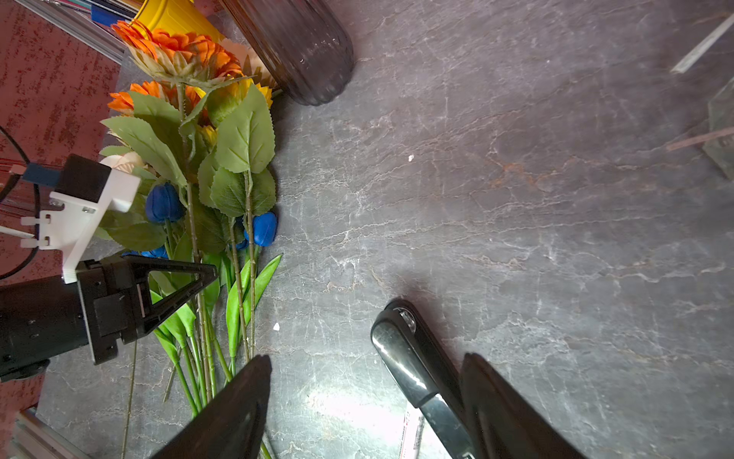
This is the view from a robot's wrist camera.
Q: which way to nudge the arm for the stem near (x=233, y=252), left or right
A: left
Q: Distance of the blue tulip near (x=164, y=207) from the gripper fingertips?
A: 30 centimetres
Q: Report the distance the stem near (x=233, y=252) lies ahead of the fingertips along the gripper's heading.
A: 20 centimetres
